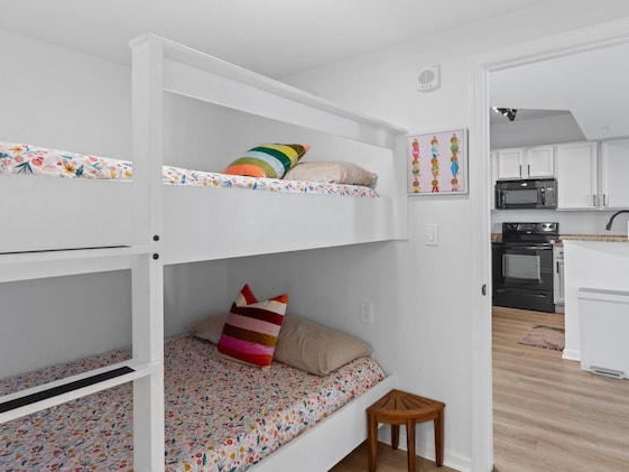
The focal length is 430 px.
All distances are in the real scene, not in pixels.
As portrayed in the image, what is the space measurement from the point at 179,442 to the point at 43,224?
98cm

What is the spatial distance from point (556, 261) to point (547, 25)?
415cm

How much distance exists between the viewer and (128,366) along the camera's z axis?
1.16 metres

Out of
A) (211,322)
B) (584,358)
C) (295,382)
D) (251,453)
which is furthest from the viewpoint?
(584,358)

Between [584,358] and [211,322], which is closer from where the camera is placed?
[211,322]

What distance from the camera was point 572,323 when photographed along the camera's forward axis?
3883 millimetres

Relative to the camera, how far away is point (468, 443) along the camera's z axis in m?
2.29

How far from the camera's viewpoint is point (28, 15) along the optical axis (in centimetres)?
213

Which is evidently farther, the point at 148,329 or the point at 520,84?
the point at 520,84

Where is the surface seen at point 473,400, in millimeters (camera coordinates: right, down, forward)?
(837, 866, 2239)

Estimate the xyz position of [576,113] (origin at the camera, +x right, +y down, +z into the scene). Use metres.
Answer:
(2.54, -1.18, 4.11)

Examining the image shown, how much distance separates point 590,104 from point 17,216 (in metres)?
4.36

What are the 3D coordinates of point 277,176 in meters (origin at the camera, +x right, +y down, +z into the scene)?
(-0.20, -0.31, 2.26)

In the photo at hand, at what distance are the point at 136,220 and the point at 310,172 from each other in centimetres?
120

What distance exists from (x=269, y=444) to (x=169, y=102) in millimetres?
2374

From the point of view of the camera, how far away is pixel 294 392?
2083 mm

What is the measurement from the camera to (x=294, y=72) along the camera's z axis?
9.75 ft

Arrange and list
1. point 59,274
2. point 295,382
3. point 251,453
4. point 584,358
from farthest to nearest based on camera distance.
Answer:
1. point 584,358
2. point 295,382
3. point 251,453
4. point 59,274

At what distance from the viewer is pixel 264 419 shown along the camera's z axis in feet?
5.86

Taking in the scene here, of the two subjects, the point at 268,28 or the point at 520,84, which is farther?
the point at 520,84

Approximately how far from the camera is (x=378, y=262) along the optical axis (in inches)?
103

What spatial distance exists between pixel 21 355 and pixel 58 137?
1.27 meters

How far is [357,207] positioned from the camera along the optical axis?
217 cm
